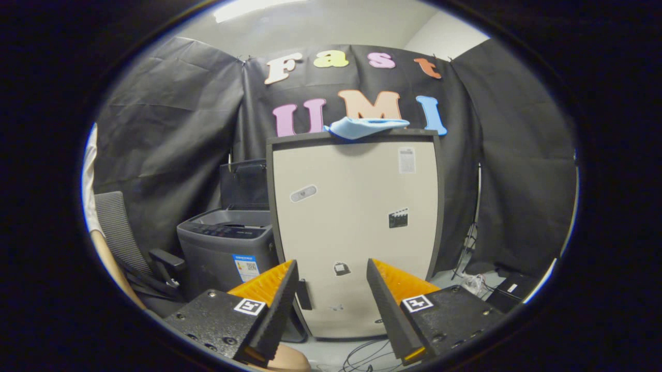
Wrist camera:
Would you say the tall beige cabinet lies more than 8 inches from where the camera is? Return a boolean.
True
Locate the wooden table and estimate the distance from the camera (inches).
I don't see any wooden table in this image.
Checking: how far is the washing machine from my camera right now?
In this image, the depth of the washing machine is roughly 13 inches.
